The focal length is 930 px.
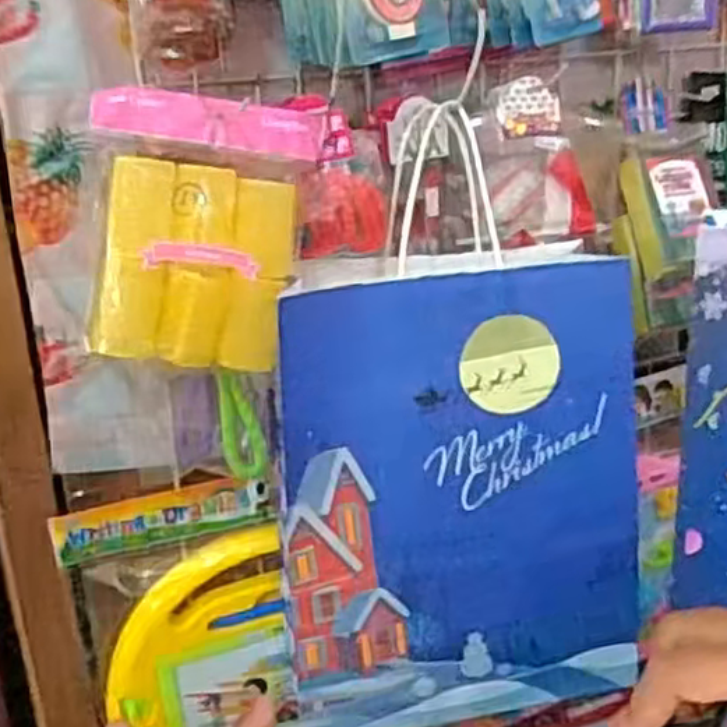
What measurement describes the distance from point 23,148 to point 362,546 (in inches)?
13.98

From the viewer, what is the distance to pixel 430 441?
641 millimetres

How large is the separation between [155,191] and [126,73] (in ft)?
0.36

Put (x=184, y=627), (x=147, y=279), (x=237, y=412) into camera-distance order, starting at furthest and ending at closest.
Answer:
1. (x=184, y=627)
2. (x=237, y=412)
3. (x=147, y=279)

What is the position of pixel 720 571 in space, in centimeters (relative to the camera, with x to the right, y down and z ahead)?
(20.4, 11.9, 52.5)

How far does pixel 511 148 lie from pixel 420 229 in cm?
9.2

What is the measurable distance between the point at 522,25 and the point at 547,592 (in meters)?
0.41

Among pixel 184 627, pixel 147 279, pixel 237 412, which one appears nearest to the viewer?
pixel 147 279

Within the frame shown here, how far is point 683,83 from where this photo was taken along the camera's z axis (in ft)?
2.61

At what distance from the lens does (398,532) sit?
0.65 metres

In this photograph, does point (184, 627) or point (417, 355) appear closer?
point (417, 355)

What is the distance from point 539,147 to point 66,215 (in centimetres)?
35.1

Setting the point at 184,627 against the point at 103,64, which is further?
the point at 184,627

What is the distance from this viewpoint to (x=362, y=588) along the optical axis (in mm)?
646

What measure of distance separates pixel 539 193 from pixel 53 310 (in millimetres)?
373

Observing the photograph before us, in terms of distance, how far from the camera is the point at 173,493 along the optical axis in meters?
0.74

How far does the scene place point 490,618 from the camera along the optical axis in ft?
2.22

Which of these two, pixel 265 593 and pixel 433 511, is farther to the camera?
pixel 265 593

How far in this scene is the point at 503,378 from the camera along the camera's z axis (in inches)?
25.34

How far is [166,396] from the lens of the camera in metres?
0.71

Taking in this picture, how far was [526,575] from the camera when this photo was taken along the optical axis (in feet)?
2.21

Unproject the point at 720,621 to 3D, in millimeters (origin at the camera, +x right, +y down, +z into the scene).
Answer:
(129, 93, 332)

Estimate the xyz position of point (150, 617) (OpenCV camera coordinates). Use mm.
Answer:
(-171, 204, 754)
